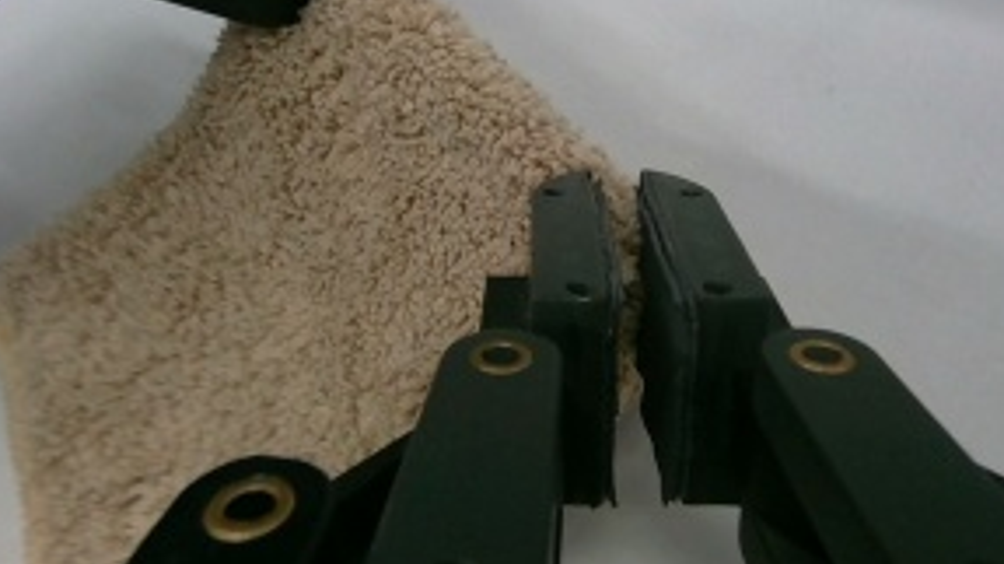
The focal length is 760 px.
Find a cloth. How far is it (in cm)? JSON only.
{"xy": [225, 317], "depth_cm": 14.9}
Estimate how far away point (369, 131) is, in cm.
14.6
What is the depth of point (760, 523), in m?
0.074
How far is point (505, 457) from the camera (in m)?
0.056
